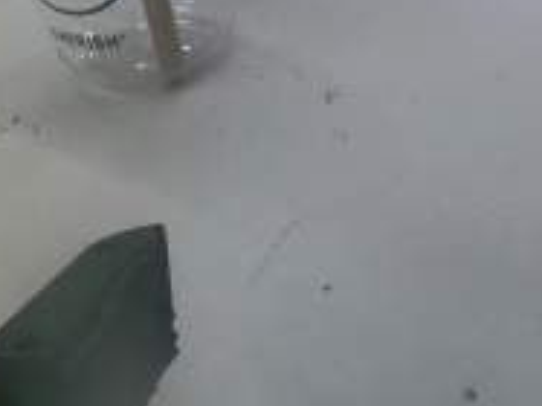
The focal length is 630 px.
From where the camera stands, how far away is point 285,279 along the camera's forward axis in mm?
171

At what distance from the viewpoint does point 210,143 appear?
0.220m

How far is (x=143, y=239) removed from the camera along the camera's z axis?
9.4cm

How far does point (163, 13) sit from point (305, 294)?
11.5 centimetres

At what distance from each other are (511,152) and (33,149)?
0.535 ft

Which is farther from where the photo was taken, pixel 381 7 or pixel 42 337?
pixel 381 7

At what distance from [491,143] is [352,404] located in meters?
0.102

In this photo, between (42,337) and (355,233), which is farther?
(355,233)

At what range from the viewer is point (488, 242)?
17.0 cm

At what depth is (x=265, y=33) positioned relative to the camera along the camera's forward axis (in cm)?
26.9

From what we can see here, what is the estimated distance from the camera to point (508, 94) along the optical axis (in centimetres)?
21.6

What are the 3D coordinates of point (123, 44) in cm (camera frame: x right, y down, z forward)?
(-5.0, -5.5, 22.7)

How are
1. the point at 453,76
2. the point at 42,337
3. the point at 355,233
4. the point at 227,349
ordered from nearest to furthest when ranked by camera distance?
the point at 42,337 → the point at 227,349 → the point at 355,233 → the point at 453,76

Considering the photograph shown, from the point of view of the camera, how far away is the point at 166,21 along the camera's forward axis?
0.741 ft

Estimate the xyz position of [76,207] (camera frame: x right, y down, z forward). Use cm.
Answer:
(-6.0, 0.2, 20.6)

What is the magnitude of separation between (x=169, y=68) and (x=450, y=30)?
0.369 ft

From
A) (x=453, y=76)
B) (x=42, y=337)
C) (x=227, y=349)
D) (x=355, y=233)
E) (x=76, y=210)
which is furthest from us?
(x=453, y=76)

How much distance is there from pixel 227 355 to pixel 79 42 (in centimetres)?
13.1

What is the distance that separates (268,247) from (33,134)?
0.355 ft

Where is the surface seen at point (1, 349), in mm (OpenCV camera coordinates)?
(-28, 15, 68)

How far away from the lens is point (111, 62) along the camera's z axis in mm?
234

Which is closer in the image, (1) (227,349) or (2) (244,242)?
(1) (227,349)

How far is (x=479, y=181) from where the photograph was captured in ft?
0.615
